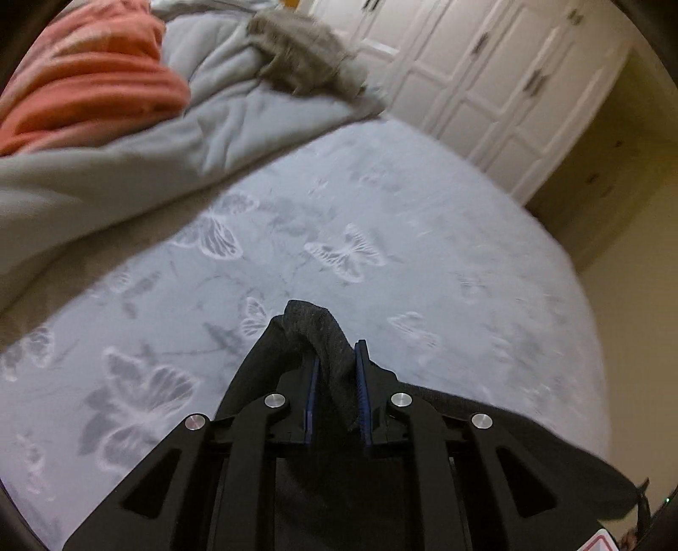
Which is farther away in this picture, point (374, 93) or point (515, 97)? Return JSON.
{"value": "point (515, 97)"}
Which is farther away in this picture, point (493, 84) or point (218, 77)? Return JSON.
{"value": "point (493, 84)"}
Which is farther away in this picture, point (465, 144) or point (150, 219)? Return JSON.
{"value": "point (465, 144)"}
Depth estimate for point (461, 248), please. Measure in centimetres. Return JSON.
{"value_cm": 52.0}
